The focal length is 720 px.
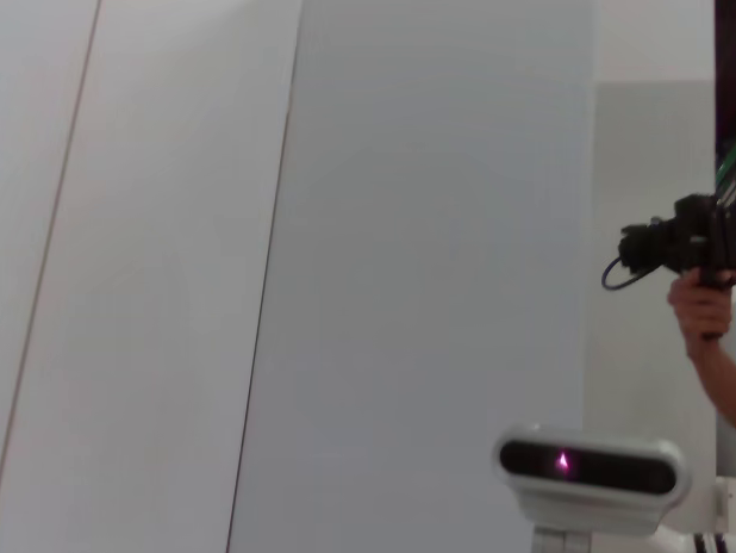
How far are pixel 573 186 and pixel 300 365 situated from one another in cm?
41.5

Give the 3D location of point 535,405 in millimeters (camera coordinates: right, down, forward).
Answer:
(198, 153, 862)

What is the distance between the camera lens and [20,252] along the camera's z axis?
524mm

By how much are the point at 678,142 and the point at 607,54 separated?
35.9cm

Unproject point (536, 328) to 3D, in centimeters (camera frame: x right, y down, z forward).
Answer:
(20.5, 6.3, 88.7)

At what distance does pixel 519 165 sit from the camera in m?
0.946

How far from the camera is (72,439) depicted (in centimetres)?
59.0

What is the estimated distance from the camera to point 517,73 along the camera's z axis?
0.978 m

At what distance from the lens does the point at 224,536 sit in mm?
872

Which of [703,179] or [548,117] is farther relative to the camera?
[703,179]

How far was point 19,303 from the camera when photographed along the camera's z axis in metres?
0.525

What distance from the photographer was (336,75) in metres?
1.019

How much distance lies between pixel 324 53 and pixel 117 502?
0.661m

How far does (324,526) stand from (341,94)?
56.9 cm

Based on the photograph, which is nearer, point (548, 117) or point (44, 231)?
point (44, 231)

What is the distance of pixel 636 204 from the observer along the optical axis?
2074 millimetres

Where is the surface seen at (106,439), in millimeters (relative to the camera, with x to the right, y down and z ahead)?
(-228, 142, 637)

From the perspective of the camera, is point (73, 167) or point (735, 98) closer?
point (73, 167)

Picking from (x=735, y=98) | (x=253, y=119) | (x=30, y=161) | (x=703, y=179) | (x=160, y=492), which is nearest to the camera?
(x=30, y=161)

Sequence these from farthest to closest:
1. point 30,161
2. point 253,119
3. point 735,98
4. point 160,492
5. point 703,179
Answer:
point 735,98
point 703,179
point 253,119
point 160,492
point 30,161

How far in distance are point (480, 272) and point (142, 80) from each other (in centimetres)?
46.3

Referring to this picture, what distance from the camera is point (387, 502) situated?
0.862m

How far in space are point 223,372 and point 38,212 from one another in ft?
1.176
